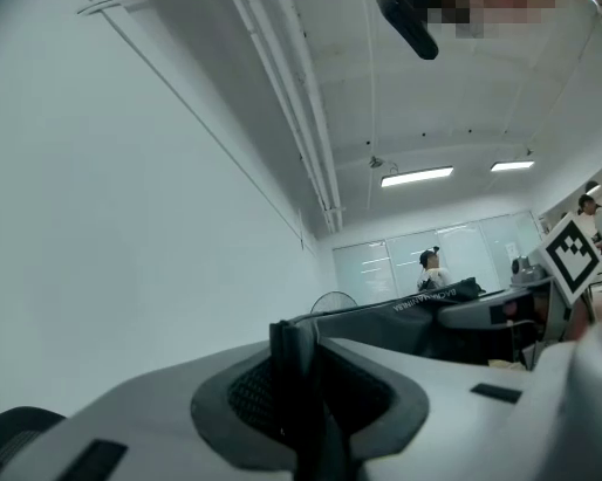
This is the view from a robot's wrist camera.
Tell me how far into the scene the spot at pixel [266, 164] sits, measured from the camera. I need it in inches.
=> around 66.6 in
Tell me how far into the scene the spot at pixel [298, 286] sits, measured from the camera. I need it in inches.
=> around 73.2 in
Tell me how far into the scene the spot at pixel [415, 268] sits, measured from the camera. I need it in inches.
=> around 125.8 in
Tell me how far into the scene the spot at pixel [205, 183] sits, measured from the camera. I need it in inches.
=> around 30.0 in
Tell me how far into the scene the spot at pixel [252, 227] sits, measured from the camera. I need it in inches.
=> around 45.6 in
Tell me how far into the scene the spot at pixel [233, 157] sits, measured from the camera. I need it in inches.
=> around 41.7 in
